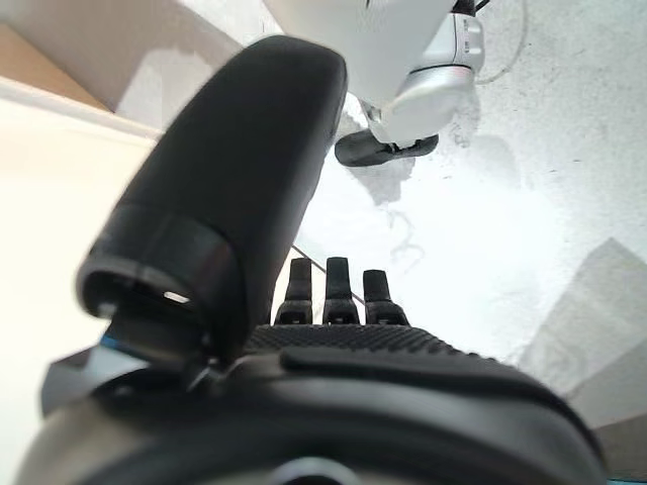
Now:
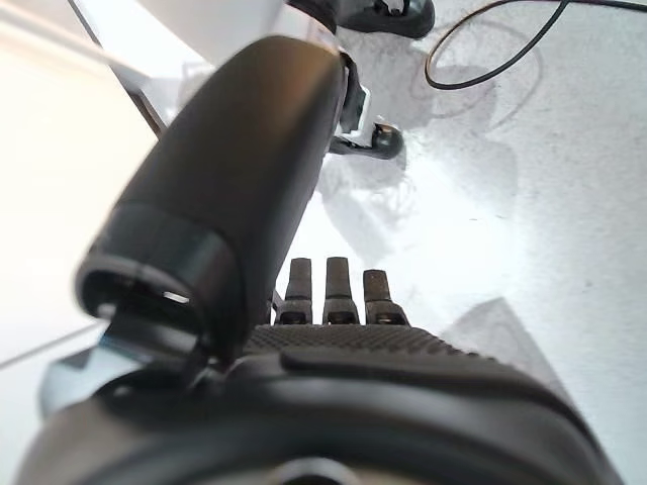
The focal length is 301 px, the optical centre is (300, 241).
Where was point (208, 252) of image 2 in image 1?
on the gripper
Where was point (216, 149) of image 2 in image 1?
on the gripper
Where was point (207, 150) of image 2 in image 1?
on the gripper
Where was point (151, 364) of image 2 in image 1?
on the gripper
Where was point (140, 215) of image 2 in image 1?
on the gripper
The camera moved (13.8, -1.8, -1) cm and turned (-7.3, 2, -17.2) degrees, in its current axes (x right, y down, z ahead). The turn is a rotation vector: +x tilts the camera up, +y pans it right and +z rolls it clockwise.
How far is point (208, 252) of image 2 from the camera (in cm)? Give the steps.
Same point in image 1: it moves with the camera, so can't triangulate
Depth by eye: about 4.8 cm
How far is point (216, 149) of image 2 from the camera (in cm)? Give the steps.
Same point in image 1: it moves with the camera, so can't triangulate
Depth by eye: about 5.6 cm
